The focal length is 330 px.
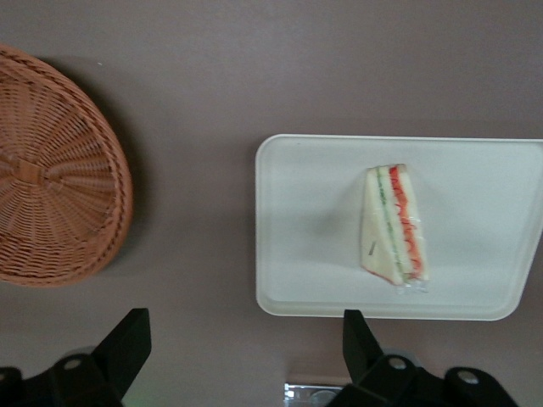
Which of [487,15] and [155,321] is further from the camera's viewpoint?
[155,321]

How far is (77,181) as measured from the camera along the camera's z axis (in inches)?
16.53

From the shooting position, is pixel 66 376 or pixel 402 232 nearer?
pixel 66 376

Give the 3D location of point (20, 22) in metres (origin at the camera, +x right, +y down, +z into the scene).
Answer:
(-0.286, -0.210, 0.373)

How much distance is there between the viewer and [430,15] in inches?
14.03

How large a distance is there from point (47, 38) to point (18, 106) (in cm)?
8.8

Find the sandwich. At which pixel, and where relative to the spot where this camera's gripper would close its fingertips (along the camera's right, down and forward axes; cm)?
(394,225), offset (15.1, -3.3, 21.3)

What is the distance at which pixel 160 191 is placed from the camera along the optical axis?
1.431 feet

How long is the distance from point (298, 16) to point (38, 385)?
1.265ft

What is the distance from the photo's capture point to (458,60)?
371 mm

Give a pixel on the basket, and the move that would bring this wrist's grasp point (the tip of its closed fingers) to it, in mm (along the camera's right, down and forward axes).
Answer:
[51, 178], offset (-273, -90, 255)

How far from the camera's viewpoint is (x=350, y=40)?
1.207 ft

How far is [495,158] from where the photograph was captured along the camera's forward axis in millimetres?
407

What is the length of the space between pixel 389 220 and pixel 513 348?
1.106 ft

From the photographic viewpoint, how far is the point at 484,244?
44.7 centimetres

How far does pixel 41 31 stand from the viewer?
375 mm

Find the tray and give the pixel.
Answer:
(305,253)

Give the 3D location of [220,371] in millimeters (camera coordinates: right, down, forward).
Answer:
(-89, 272, 543)

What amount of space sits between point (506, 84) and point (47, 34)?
1.742ft

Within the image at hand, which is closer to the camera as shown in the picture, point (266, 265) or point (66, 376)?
point (66, 376)
